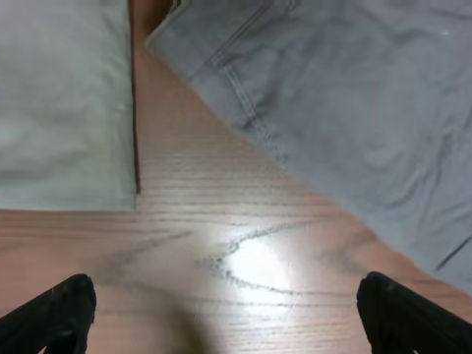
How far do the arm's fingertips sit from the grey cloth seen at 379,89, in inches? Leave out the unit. 8.6
